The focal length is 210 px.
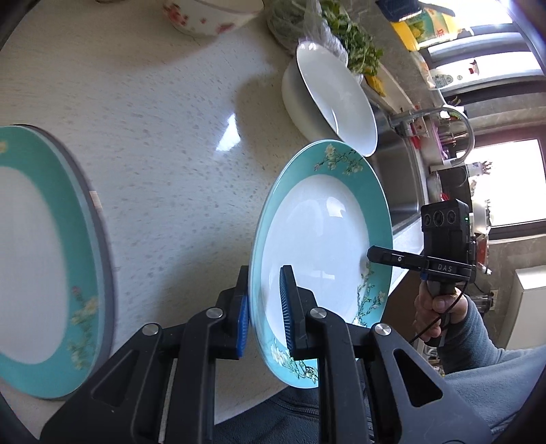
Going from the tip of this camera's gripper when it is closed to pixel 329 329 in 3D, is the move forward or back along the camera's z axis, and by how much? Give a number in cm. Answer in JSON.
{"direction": "back", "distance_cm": 6.5}

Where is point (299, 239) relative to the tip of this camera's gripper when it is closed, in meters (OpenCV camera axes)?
(0.023, -0.021, 0.021)

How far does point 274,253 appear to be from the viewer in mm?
136

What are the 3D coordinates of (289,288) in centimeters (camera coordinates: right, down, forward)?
(1.0, 3.3, 9.6)

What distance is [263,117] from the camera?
0.701 ft

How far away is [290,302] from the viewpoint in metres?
0.086

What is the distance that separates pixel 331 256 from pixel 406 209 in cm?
99.1

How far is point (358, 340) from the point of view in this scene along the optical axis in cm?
6.4

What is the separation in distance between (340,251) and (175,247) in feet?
0.446

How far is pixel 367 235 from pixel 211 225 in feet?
0.496

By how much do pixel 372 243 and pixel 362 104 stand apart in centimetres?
23.3

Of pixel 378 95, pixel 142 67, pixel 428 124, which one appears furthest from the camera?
pixel 428 124

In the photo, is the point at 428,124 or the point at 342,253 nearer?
the point at 342,253

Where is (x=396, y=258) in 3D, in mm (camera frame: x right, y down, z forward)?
(127, 38, 178)

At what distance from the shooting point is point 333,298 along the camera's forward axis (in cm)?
16.6

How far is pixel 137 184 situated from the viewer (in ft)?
0.424

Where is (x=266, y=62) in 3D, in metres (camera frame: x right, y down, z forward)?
(-0.001, -0.220, 0.233)

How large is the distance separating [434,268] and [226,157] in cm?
23.4

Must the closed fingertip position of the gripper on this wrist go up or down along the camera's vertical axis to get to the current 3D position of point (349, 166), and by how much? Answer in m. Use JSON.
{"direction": "up", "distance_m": 0.080}

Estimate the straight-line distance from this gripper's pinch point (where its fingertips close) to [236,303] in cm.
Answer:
4.9

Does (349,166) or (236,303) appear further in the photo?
(349,166)

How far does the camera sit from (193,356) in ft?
0.173

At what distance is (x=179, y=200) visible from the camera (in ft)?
0.492

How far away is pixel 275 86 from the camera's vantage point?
0.770ft

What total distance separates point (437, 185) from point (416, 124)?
395mm

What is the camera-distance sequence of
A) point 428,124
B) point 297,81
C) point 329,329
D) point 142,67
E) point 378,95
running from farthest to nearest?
point 428,124 → point 378,95 → point 297,81 → point 142,67 → point 329,329
